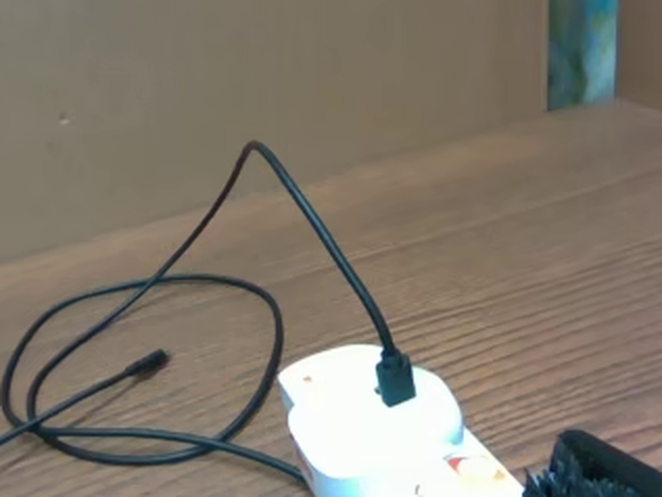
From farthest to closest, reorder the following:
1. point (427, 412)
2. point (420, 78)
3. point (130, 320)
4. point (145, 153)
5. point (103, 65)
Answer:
1. point (420, 78)
2. point (145, 153)
3. point (103, 65)
4. point (130, 320)
5. point (427, 412)

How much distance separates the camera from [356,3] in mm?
602

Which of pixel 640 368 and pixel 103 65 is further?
pixel 103 65

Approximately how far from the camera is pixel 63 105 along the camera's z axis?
54.9 cm

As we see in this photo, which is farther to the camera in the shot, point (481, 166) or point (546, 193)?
point (481, 166)

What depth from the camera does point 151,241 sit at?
0.578 m

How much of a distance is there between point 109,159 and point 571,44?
46.6 centimetres

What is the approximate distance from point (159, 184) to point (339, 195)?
0.537ft

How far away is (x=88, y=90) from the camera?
55.1 cm

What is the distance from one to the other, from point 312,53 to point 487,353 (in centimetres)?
32.8

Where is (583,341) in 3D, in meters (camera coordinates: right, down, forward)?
(0.136, 0.050, 0.402)

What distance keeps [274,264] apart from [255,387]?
140 millimetres

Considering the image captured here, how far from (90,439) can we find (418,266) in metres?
0.248

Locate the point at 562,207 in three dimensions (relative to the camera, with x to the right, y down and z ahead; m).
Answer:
(0.170, -0.031, 0.538)

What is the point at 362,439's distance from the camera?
0.280 metres

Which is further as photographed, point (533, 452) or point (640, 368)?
point (640, 368)

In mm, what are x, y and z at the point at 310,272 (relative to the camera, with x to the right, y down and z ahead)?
(-17, 17, 499)

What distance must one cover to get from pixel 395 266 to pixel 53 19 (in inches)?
13.26

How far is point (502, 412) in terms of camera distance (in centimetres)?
36.0

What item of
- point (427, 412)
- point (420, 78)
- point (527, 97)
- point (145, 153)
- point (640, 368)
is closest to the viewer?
point (427, 412)

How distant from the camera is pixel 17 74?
52.6 cm

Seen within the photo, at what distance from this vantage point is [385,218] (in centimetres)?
56.1

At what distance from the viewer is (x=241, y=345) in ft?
1.417
